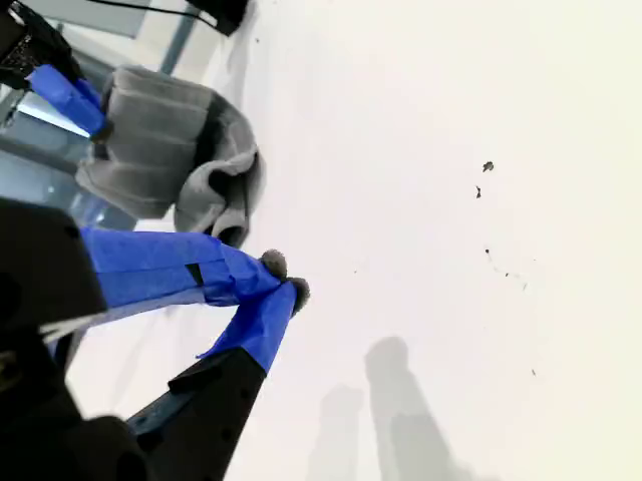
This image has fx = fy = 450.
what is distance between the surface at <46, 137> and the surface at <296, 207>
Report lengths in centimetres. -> Straight line: 195.2 cm.
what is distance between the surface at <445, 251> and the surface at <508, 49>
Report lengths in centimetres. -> Straight line: 7.1 cm.
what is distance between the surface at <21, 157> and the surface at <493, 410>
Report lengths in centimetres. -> Straight line: 214.0 cm.
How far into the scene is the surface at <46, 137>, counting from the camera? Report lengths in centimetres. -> Its depth is about 181.8 cm.
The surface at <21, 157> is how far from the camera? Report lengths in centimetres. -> I'd estimate 181.2 cm.
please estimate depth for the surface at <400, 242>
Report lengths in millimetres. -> I'd say 167 mm.
